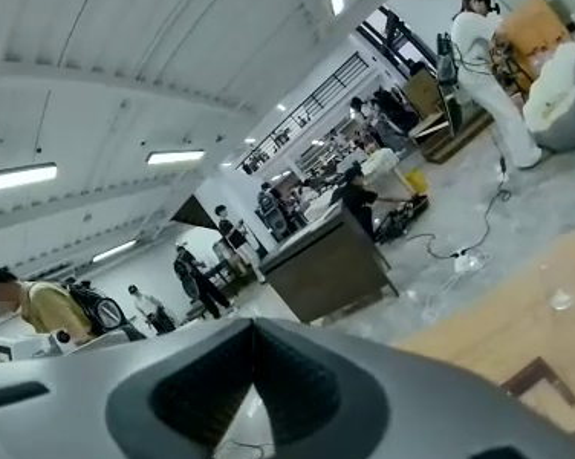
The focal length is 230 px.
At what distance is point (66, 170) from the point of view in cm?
179.7

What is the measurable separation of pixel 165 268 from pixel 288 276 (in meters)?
3.328

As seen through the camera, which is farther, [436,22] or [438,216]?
[436,22]

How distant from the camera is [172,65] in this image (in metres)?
1.667

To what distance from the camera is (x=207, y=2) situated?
1.293 metres

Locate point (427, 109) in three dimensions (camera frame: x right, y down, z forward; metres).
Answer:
(2.383, -1.910, 3.325)

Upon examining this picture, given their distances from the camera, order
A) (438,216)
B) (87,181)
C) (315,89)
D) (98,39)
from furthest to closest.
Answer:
(315,89) > (87,181) > (438,216) > (98,39)

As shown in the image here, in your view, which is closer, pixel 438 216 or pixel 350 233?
pixel 350 233

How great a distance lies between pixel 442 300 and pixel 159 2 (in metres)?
2.630

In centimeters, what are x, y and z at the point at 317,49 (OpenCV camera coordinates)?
(55.1, -279.7, 305.1)

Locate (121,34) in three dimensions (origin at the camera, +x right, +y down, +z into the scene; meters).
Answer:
(-1.161, -1.392, 1.062)

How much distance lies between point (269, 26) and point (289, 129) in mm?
2907

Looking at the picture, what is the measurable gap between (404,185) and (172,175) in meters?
3.513

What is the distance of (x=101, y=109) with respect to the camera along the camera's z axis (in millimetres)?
1543

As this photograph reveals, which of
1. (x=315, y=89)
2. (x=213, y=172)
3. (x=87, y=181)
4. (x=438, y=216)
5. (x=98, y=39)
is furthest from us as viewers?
(x=315, y=89)

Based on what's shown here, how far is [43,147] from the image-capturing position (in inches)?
52.91

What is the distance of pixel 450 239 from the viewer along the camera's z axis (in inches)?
59.62

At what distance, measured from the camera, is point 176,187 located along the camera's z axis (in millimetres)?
3831

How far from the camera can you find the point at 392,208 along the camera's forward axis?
2.525 metres

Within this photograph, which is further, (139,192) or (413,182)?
(139,192)

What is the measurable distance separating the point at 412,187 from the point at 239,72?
247.8 cm

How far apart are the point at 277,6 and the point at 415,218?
2.599 m

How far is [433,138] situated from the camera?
3033mm
